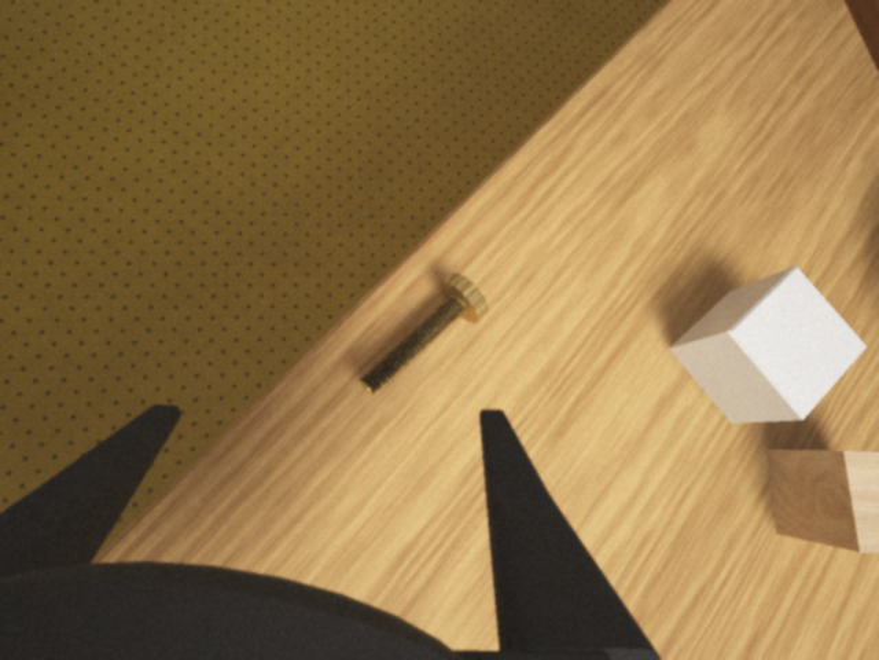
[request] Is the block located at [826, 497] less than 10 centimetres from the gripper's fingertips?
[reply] no
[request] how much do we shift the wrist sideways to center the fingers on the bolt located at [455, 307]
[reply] Around 3.1 centimetres to the right.
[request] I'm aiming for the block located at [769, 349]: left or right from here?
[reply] Right.
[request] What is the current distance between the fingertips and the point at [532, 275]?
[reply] Around 10.5 centimetres, I'd say.
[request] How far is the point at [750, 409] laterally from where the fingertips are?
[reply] Should be 14.0 centimetres to the right.
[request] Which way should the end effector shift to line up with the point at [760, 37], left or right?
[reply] It's right for the point at [760, 37].
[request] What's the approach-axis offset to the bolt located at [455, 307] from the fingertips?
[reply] Looks like 5.9 centimetres.
